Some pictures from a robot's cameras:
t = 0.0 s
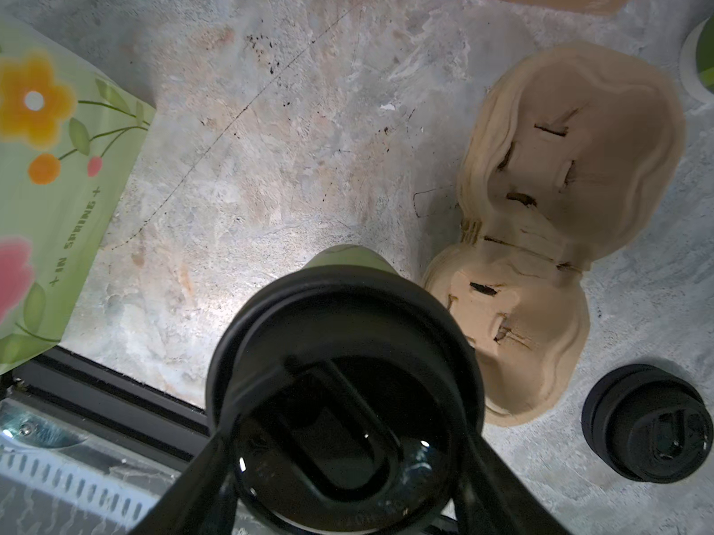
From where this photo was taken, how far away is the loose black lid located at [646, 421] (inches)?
about 9.6 inches

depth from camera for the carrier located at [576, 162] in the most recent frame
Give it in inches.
about 8.5 inches

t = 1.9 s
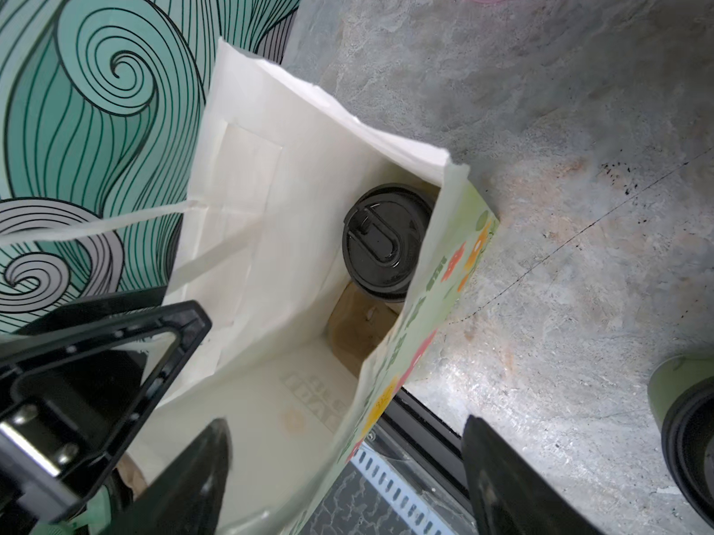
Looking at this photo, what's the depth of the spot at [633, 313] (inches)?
about 10.5 inches

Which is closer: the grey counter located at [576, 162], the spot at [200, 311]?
the spot at [200, 311]

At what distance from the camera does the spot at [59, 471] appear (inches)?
about 4.3 inches

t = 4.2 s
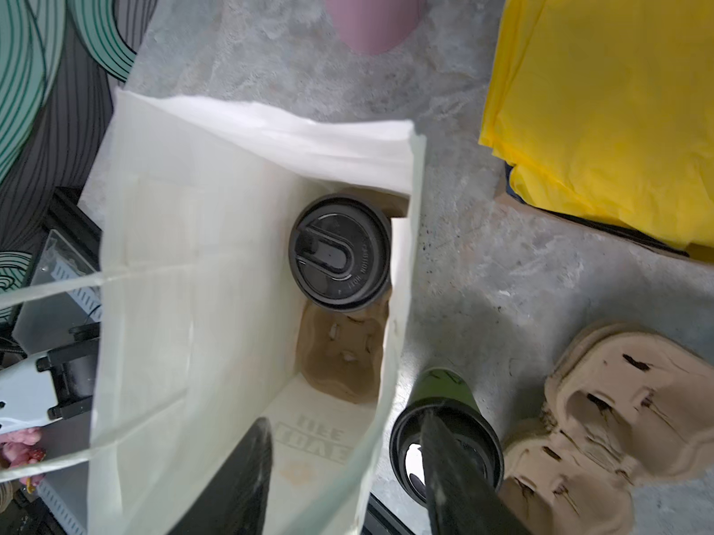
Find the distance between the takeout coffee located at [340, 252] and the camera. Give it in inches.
about 8.8 inches

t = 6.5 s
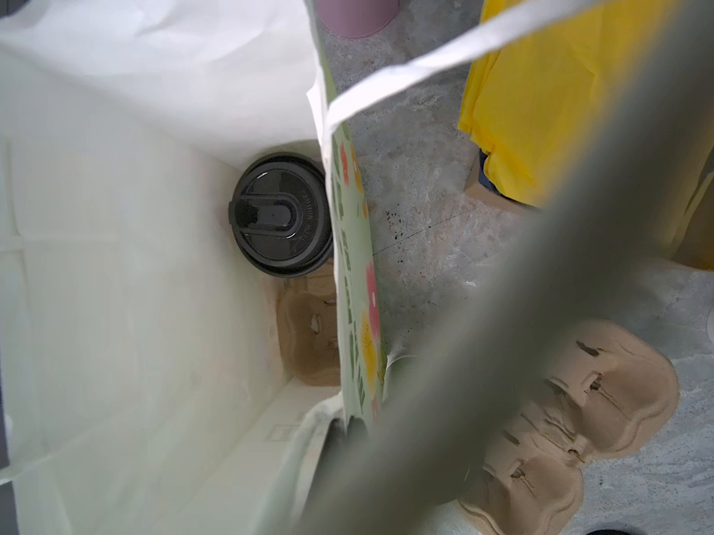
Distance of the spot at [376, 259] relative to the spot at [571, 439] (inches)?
about 9.2 inches

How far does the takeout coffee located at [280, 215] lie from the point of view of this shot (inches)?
about 8.1 inches

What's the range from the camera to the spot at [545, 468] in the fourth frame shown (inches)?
about 11.9 inches

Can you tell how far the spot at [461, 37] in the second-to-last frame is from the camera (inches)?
about 12.5 inches

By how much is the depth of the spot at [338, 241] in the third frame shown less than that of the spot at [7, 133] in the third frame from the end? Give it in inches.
4.0 inches

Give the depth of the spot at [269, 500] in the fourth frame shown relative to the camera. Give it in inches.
about 5.5 inches

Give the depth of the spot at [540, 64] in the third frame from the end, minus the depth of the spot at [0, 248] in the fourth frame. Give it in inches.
7.7 inches

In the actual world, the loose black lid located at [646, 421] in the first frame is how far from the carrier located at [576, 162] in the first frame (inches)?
about 7.7 inches

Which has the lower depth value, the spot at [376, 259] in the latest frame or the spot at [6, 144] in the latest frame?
the spot at [6, 144] in the latest frame

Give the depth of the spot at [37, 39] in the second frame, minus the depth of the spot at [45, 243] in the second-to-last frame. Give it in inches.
-7.1 inches

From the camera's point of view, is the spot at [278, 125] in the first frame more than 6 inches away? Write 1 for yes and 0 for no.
1

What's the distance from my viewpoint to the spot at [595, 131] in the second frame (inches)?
about 10.9 inches

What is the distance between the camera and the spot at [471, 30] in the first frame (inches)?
about 9.2 inches

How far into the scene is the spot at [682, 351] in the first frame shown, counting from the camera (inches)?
about 10.6 inches

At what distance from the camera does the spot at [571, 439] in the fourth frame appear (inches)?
about 10.8 inches

